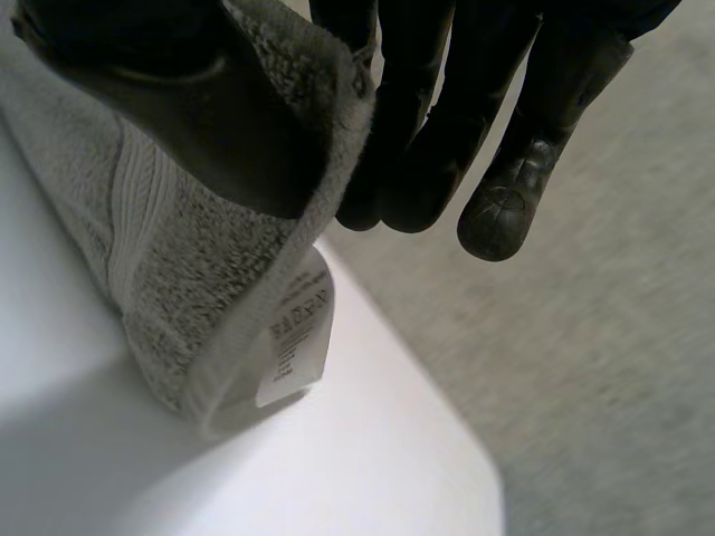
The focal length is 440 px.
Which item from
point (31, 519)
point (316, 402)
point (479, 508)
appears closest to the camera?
point (31, 519)

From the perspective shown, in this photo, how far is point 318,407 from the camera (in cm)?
41.6

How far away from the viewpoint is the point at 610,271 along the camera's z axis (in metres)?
0.63

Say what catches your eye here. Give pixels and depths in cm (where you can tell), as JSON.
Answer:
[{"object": "towel", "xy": [169, 269]}, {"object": "white label", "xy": [296, 341]}, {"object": "grey floor", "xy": [603, 370], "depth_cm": 65.0}]

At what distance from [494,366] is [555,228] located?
0.765 ft

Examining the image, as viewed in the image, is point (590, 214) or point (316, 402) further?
point (590, 214)

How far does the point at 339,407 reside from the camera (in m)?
0.44

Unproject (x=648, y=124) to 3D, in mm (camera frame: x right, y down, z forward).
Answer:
(400, -190, 591)

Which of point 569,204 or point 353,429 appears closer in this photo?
point 353,429

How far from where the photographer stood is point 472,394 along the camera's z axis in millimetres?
711

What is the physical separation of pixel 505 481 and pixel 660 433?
241mm

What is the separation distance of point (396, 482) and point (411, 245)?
37.1cm

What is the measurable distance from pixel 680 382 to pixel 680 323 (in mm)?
87

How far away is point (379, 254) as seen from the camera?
0.72 metres

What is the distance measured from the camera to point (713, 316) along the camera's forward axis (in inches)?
23.60

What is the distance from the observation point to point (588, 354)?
0.65 m

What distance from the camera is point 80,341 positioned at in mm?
259

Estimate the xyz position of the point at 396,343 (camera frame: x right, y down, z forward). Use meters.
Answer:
(0.069, 0.128, 0.715)
